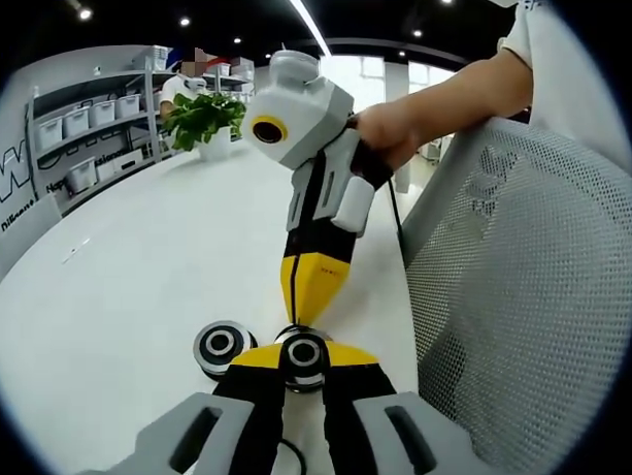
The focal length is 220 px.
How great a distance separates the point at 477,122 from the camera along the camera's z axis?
0.562 ft

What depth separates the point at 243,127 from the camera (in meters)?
0.147

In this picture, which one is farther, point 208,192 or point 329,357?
point 208,192

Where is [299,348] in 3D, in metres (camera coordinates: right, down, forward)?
(-0.010, 0.068, 0.123)

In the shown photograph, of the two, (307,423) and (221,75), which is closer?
(307,423)

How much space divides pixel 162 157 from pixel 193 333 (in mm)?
2724

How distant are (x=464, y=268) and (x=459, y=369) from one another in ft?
0.297

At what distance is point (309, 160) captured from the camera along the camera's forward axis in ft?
0.575

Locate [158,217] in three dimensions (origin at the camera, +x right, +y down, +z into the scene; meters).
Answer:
(-0.299, -0.042, 0.337)

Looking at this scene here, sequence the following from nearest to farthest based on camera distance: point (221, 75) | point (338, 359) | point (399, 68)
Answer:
point (338, 359) → point (221, 75) → point (399, 68)

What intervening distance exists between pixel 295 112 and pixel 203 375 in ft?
0.625

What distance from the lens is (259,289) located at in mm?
191

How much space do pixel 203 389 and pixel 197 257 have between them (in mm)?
162

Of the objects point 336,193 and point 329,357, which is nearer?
point 329,357

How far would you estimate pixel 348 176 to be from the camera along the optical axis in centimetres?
12.8

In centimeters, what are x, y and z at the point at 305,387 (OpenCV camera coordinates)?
(-0.6, 8.8, 10.6)

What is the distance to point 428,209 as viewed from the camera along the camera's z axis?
0.794 feet

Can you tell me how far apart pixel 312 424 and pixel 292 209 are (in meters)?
0.162

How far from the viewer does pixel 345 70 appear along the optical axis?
419.7cm

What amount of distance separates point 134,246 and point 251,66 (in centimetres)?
494.3

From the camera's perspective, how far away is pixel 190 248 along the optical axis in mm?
248

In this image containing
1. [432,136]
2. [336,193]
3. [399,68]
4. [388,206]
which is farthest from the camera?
[399,68]

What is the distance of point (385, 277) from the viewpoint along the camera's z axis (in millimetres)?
203
